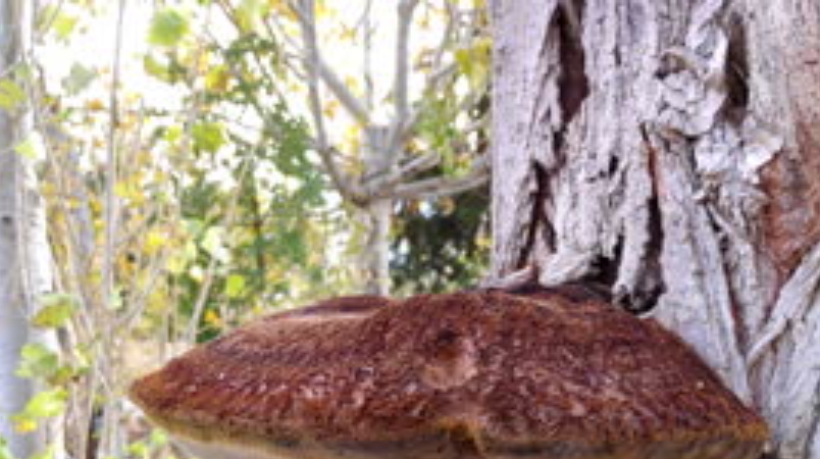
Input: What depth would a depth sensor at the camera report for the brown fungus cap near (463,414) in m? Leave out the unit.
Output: 0.511
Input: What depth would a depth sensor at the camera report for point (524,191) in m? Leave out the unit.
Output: 0.720
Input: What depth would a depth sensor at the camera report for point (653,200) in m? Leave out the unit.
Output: 0.640
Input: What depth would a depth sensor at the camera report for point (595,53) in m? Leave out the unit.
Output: 0.671
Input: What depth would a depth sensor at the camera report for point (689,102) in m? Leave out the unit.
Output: 0.618
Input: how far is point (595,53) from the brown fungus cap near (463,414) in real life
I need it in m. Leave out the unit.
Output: 0.253
